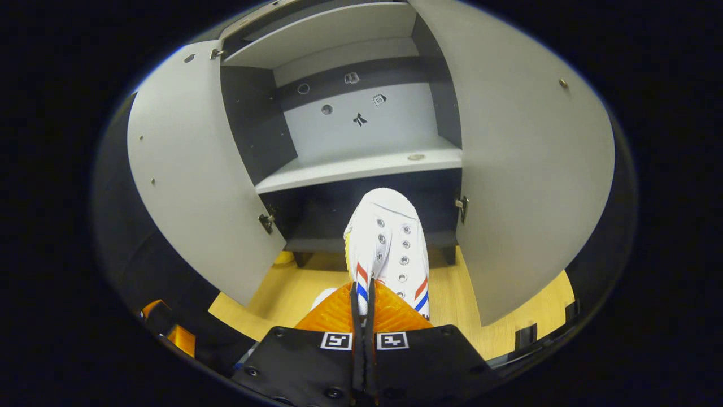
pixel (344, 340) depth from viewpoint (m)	0.060
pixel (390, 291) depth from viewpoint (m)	0.116
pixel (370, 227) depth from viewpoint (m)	0.150
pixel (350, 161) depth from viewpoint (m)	0.387
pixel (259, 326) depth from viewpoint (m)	0.329
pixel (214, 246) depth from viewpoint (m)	0.255
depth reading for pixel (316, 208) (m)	0.620
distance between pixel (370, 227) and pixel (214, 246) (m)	0.319
